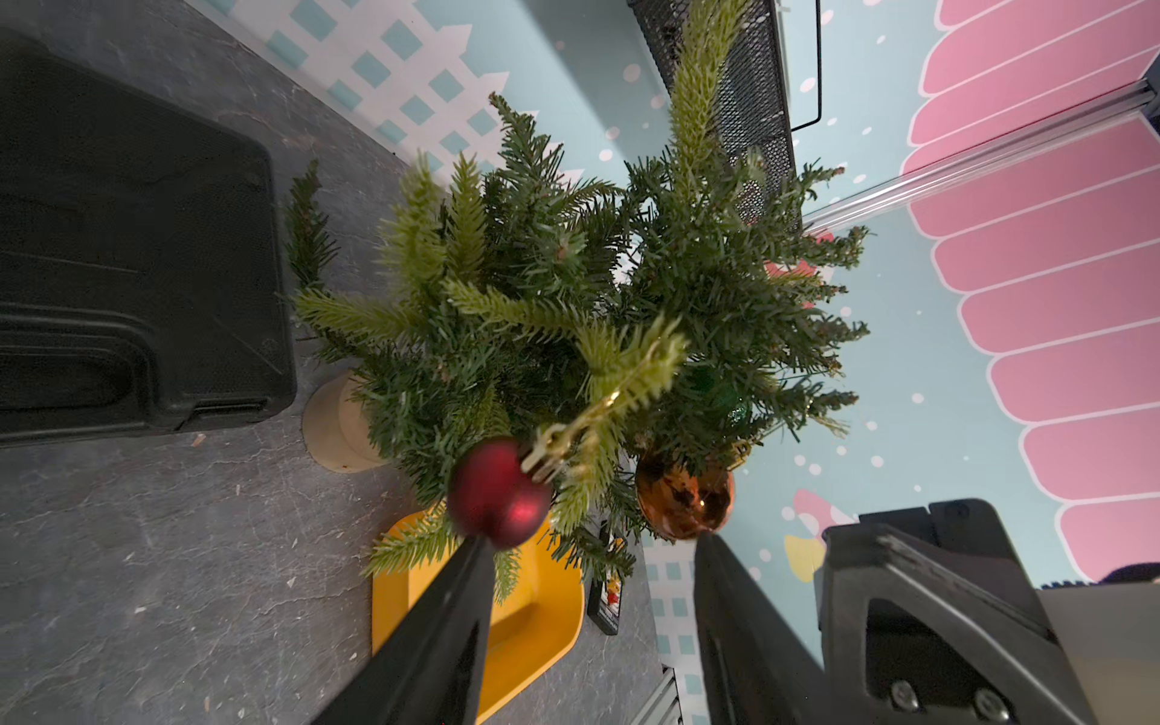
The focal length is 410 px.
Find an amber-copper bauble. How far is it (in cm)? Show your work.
Location: (686, 504)
Edge pixels: (637, 492), (731, 509)
Apparent size = √((731 − 637)² + (509 − 492)²) = 96 px
True size ≈ 4.3 cm
Depth = focal length × true size / apparent size = 410 × 4.3 / 96 = 18.4 cm
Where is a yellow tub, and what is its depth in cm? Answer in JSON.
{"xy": [538, 620], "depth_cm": 47.2}
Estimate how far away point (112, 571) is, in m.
0.219
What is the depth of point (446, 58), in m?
0.440
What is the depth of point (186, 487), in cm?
25.4
